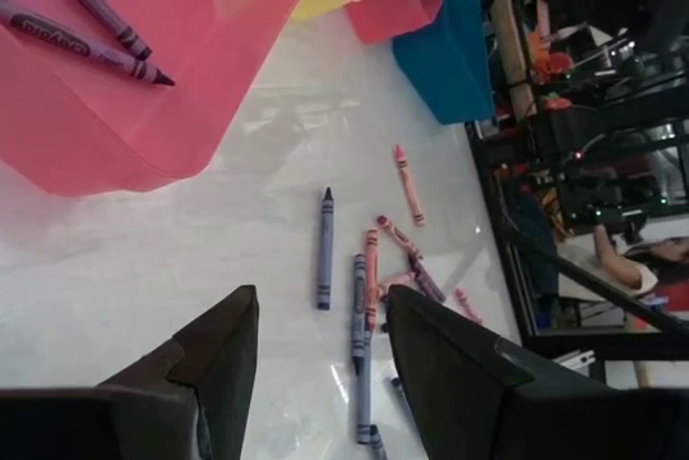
Sweeping your eyes across the image from left to right, which do you reach first, the purple crayon at pixel (23, 19) or the pink crayon at pixel (401, 160)?
The purple crayon
After a vertical flip of this frame, where would the pink tray at pixel (97, 133) appear: right or left?
Left
If paint floods the photo upward from the bottom, does the dark blue crayon at pixel (327, 208) stay clear of it longer than the purple crayon at pixel (23, 19)?
No
If a sensor reports each object's distance from the lens in meters, which reading would be higher, the pink crayon at pixel (401, 160) or the purple crayon at pixel (23, 19)?
The pink crayon
If the camera moved only as far as the pink crayon at pixel (401, 160) is away, would it still fall short of the dark blue crayon at pixel (327, 208)?
No
Sweeping the purple crayon at pixel (23, 19) away from the dark blue crayon at pixel (327, 208) means moving it which way in the image, right or left?
Left
